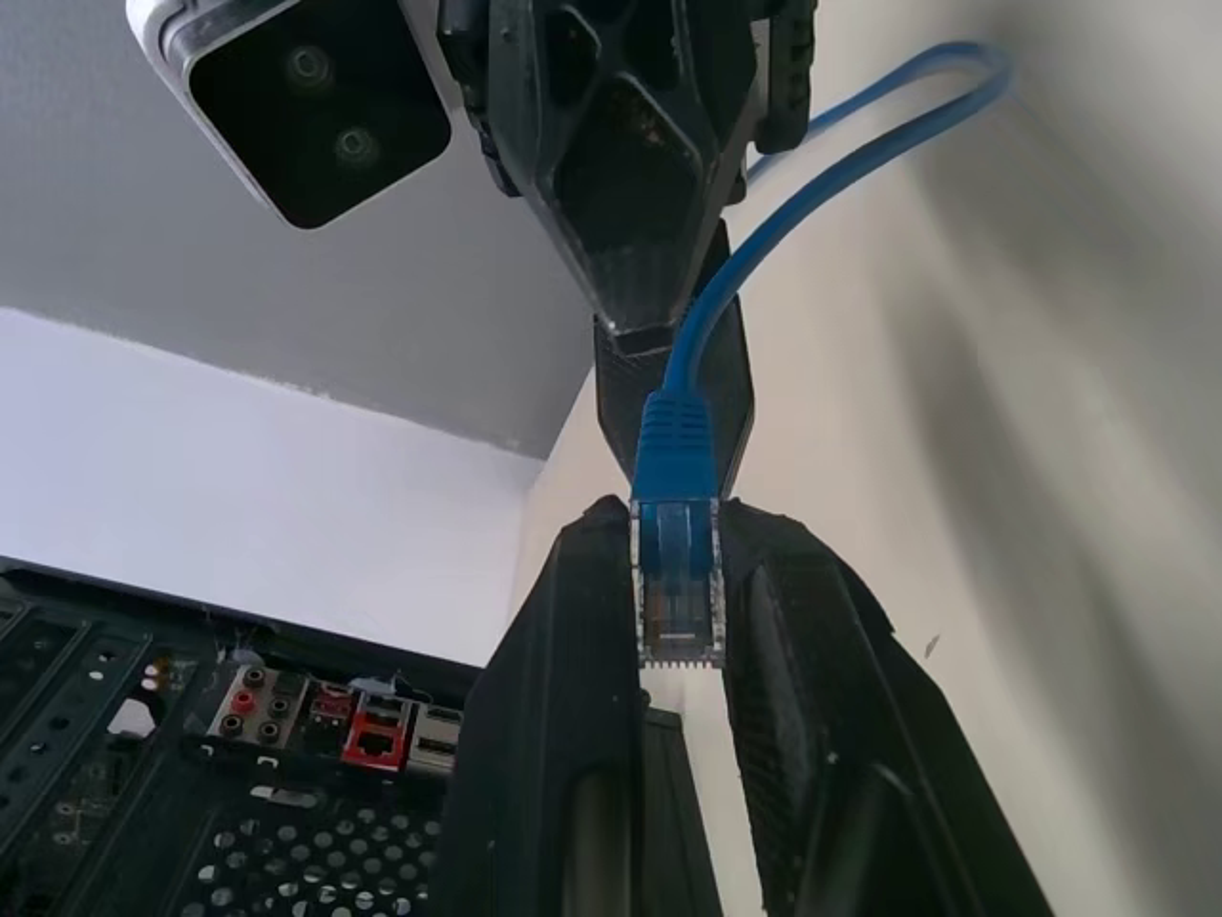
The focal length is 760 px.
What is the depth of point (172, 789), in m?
0.220
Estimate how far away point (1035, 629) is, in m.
0.158
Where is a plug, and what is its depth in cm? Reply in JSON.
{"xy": [676, 545], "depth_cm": 9.1}
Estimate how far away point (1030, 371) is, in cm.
18.0
